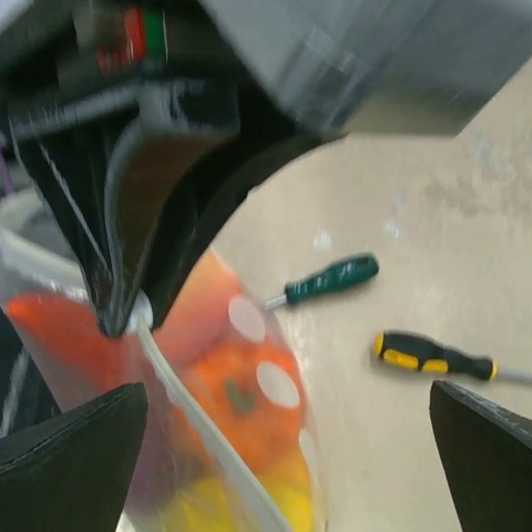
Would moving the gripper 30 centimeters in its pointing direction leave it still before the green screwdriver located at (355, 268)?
No.
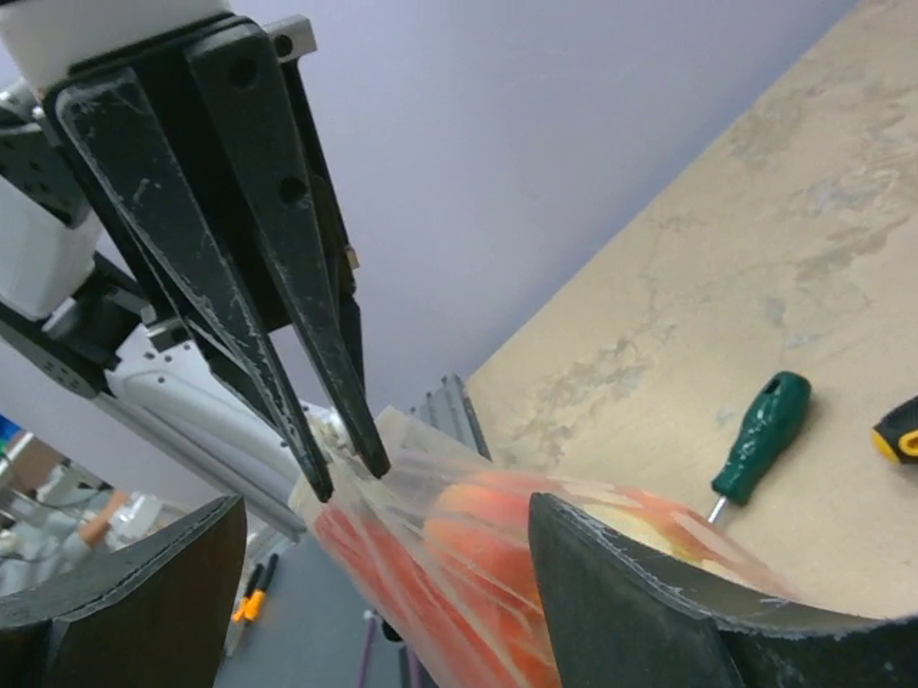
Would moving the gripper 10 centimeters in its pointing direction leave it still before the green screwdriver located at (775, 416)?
Yes.
